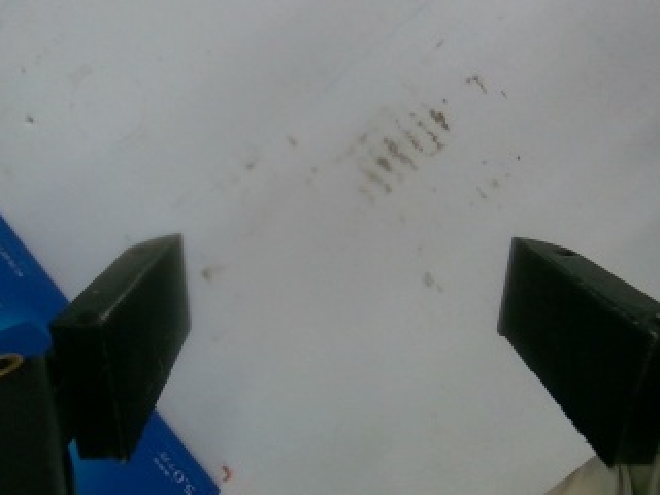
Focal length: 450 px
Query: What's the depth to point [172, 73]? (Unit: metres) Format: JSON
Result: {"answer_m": 0.282}
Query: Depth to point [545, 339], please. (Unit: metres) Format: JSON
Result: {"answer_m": 0.093}
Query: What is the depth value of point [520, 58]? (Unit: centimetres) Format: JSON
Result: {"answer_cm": 28.9}
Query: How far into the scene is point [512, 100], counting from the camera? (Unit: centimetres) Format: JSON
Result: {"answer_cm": 29.0}
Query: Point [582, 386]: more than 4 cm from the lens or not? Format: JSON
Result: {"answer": true}
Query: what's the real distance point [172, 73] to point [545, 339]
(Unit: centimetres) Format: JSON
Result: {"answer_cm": 27.2}
